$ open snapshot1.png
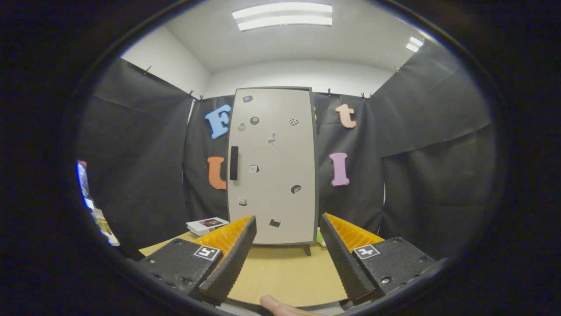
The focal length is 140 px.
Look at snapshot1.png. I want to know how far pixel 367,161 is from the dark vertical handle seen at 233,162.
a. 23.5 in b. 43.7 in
b. 43.7 in
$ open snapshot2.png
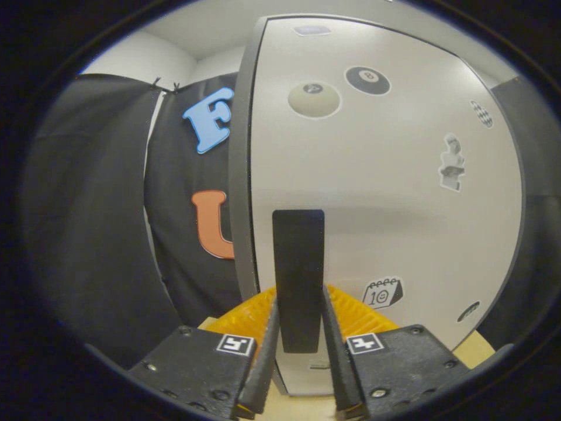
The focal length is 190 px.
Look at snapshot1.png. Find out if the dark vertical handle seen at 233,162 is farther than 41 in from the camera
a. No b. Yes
a. No
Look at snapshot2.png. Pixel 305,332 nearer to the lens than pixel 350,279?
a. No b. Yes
b. Yes
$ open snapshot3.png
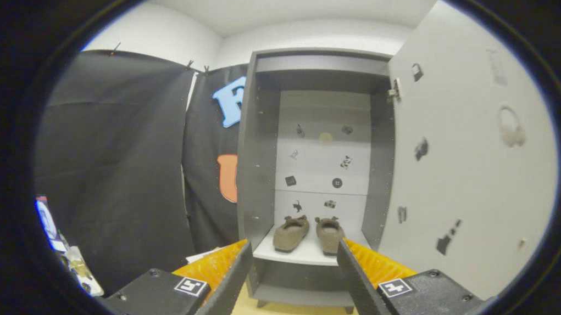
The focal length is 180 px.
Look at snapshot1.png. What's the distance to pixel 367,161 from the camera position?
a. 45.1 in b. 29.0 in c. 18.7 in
a. 45.1 in
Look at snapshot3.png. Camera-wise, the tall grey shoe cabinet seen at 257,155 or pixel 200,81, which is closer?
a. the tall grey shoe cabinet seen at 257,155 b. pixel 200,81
a. the tall grey shoe cabinet seen at 257,155
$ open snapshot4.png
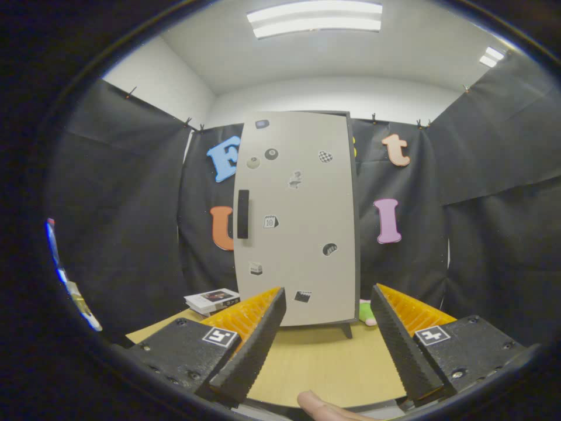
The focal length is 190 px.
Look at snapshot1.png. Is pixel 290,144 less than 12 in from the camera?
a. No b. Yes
a. No
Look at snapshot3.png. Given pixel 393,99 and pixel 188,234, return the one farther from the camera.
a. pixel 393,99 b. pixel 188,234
b. pixel 188,234
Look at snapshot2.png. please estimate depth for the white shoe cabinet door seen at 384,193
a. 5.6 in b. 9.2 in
a. 5.6 in
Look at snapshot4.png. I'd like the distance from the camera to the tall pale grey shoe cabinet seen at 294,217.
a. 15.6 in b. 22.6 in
b. 22.6 in
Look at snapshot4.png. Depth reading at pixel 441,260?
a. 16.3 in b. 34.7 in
b. 34.7 in
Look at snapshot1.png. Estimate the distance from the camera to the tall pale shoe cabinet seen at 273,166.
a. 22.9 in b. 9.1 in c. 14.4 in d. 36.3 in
a. 22.9 in
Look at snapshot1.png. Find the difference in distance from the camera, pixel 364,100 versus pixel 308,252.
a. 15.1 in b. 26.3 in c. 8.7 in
b. 26.3 in
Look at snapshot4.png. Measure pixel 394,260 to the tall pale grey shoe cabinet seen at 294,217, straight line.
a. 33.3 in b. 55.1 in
a. 33.3 in
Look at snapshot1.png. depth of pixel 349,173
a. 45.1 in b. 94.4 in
a. 45.1 in
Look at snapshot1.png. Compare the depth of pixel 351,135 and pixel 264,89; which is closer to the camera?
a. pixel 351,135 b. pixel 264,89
b. pixel 264,89
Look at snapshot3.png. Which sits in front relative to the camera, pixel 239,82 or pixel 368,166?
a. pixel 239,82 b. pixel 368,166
b. pixel 368,166
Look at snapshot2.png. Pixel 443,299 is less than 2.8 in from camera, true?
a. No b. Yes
a. No
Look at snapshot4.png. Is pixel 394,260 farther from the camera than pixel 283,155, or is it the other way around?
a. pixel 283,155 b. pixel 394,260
b. pixel 394,260
